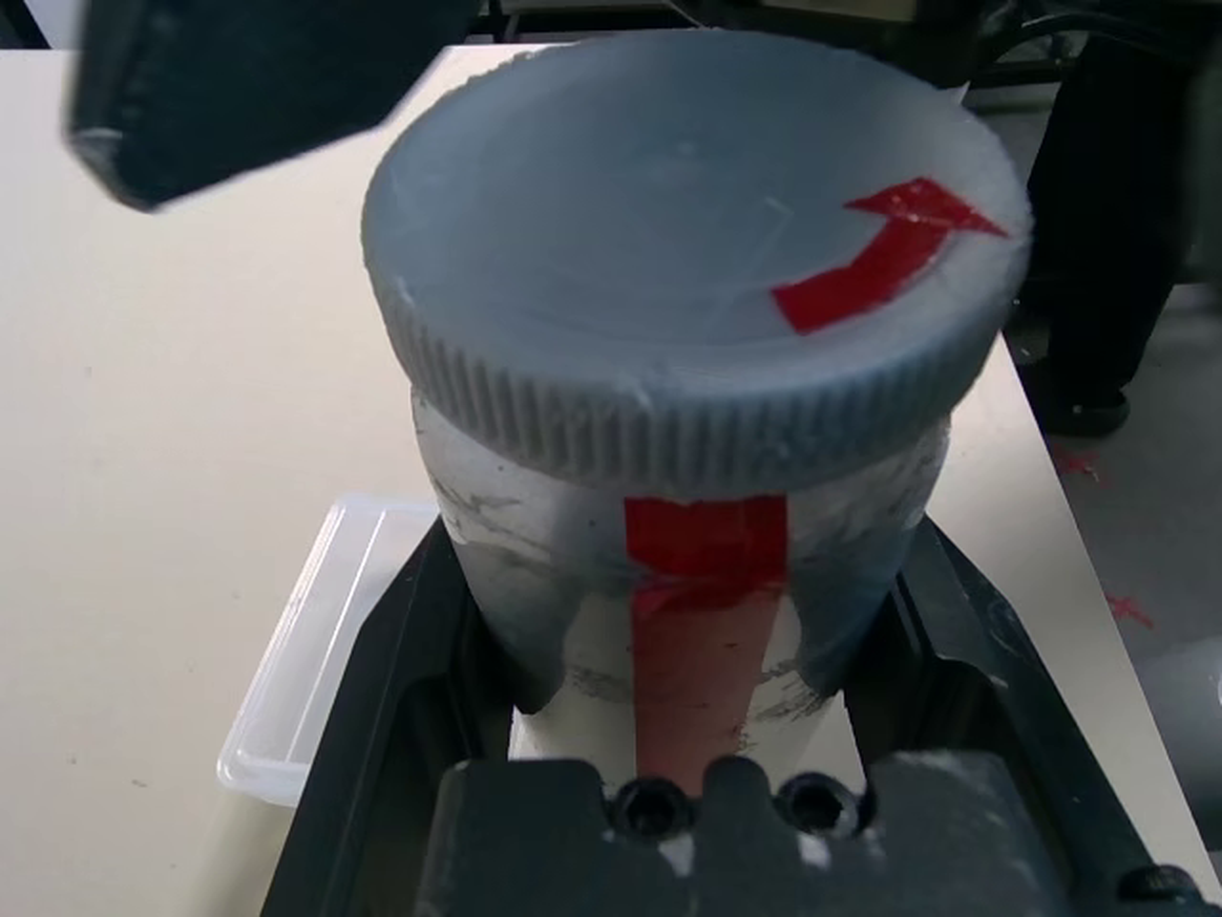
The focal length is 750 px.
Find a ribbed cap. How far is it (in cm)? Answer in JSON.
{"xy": [707, 266], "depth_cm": 5.8}
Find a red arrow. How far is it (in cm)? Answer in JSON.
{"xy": [923, 211], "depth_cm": 6.1}
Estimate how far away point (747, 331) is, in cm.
5.4
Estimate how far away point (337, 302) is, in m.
0.381
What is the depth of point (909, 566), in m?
0.088
